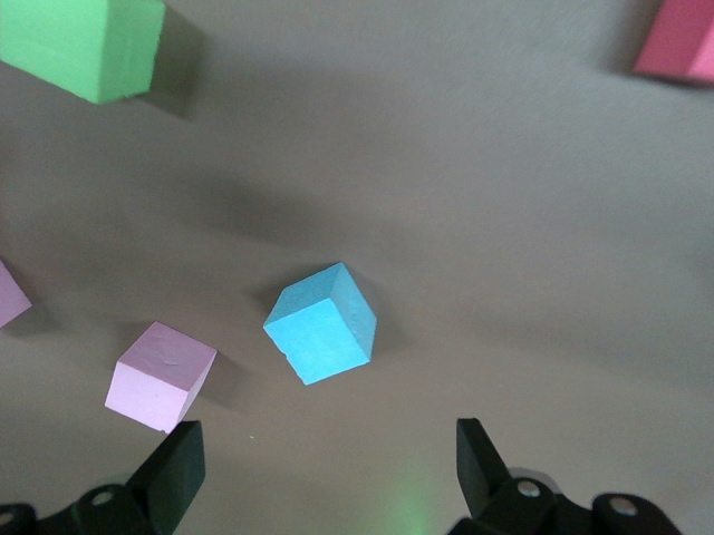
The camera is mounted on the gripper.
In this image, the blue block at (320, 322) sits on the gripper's left.
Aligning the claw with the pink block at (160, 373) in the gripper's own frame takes 15.3 centimeters to the left and 5.0 centimeters down.
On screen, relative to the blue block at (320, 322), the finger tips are lower.
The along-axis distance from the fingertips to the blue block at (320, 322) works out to 14.5 centimeters.
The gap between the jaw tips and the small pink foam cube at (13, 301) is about 38.3 centimeters.
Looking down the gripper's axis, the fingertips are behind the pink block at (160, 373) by 19.0 centimeters.
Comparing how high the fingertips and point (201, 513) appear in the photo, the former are higher.
